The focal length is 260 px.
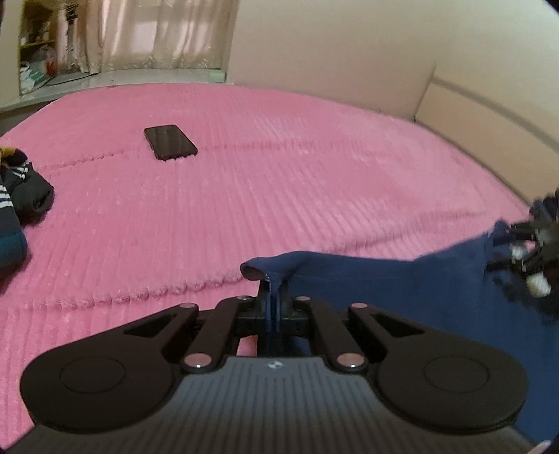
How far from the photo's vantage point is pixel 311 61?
3.508ft

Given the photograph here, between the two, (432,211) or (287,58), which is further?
(287,58)

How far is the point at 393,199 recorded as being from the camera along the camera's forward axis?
1.352 ft

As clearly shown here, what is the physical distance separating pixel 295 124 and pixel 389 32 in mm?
997

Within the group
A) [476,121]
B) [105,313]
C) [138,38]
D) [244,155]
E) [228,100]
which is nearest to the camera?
[105,313]

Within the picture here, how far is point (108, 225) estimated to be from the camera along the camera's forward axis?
24.8cm

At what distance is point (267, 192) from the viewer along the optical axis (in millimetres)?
357

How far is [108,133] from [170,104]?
263mm

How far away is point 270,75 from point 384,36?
2.217 feet

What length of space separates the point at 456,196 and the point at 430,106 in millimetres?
1107

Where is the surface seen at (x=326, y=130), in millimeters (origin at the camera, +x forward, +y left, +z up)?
(667, -136, 244)

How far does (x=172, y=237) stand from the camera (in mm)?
256

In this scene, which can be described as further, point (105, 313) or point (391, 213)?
point (391, 213)

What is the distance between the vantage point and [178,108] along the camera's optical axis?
62.5 cm

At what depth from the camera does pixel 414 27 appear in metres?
0.993

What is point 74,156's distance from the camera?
1.146 ft

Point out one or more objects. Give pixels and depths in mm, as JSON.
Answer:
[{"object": "pink bed", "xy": [314, 167], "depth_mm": 452}, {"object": "black phone", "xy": [170, 142], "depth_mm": 434}]

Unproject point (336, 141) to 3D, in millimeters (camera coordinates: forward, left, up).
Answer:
(603, -149, 193)
